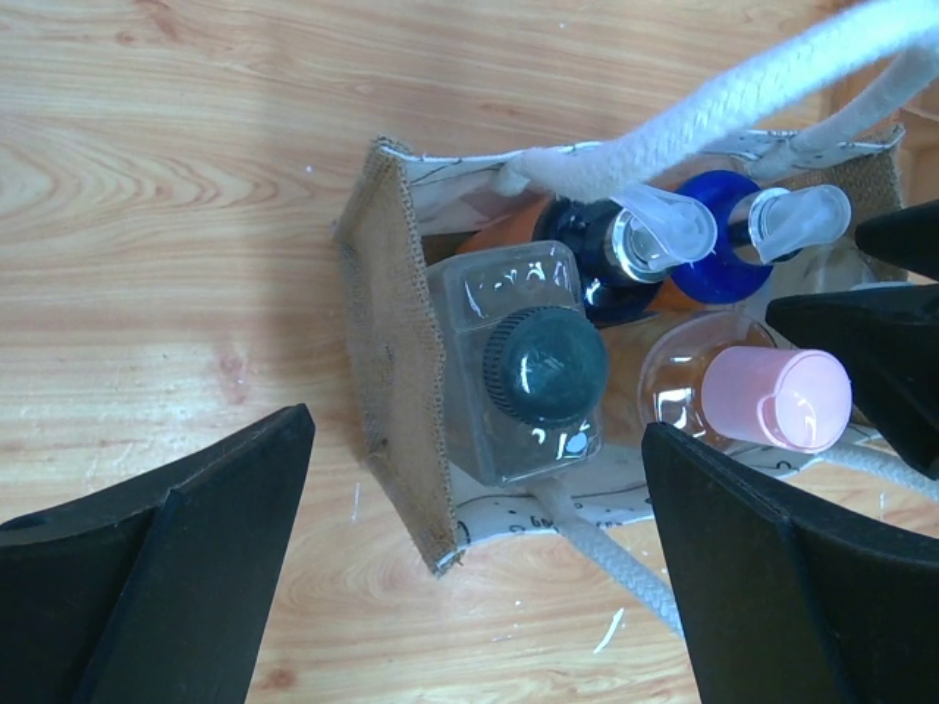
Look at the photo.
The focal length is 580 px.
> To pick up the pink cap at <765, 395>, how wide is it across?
Maybe 2.8 centimetres.
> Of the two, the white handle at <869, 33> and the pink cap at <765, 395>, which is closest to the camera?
The white handle, I think.
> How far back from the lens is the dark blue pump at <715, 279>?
That's 23.0 centimetres.
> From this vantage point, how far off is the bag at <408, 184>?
Somewhere near 17.0 centimetres.
